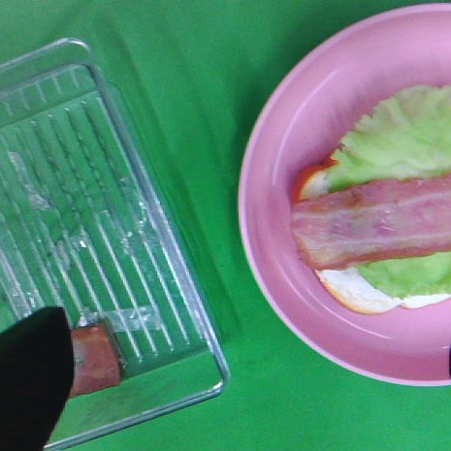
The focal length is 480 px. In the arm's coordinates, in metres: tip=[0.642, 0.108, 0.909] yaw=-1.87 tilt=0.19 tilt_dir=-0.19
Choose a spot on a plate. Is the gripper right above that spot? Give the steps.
Plate: at (440, 44)
Where the gripper would land: (261, 218)
Error right in the image ≈ 0.095 m
Error up in the image ≈ 0.098 m
Image right, in the arm's axes = (cos(yaw), sin(yaw)) = (cos(-1.87), sin(-1.87)) = (-0.295, -0.956)
Image up, in the arm's axes = (-sin(yaw), cos(yaw)) = (0.956, -0.295)
Move = error right * image right + error up * image up = 0.095 * (-0.295, -0.956) + 0.098 * (0.956, -0.295) = (0.066, -0.120) m
Goal = tip + move = (0.642, 0.108) + (0.066, -0.120) = (0.708, -0.012) m
Distance to move = sqrt(0.066^2 + (-0.120)^2) = 0.137 m
Lined up (within 0.02 m)? 0.137 >= 0.02, so no
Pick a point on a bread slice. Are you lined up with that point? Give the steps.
Bread slice: at (345, 285)
Where the gripper would land: (261, 218)
Error right in the image ≈ 0.049 m
Error up in the image ≈ -0.038 m
Image right, in the arm's axes = (cos(yaw), sin(yaw)) = (cos(-1.87), sin(-1.87)) = (-0.295, -0.956)
Image up, in the arm's axes = (-sin(yaw), cos(yaw)) = (0.956, -0.295)
Move = error right * image right + error up * image up = 0.049 * (-0.295, -0.956) + (-0.038) * (0.956, -0.295) = (-0.051, -0.036) m
Goal = tip + move = (0.642, 0.108) + (-0.051, -0.036) = (0.591, 0.072) m
Distance to move = sqrt((-0.051)^2 + (-0.036)^2) = 0.062 m
Lined up (within 0.02 m)? 0.062 >= 0.02, so no
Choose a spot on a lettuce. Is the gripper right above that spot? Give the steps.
Lettuce: at (428, 131)
Where the gripper would land: (261, 218)
Error right in the image ≈ 0.089 m
Error up in the image ≈ 0.051 m
Image right, in the arm's axes = (cos(yaw), sin(yaw)) = (cos(-1.87), sin(-1.87)) = (-0.295, -0.956)
Image up, in the arm's axes = (-sin(yaw), cos(yaw)) = (0.956, -0.295)
Move = error right * image right + error up * image up = 0.089 * (-0.295, -0.956) + 0.051 * (0.956, -0.295) = (0.023, -0.100) m
Goal = tip + move = (0.642, 0.108) + (0.023, -0.100) = (0.665, 0.008) m
Distance to move = sqrt(0.023^2 + (-0.100)^2) = 0.103 m
Lined up (within 0.02 m)? 0.103 >= 0.02, so no
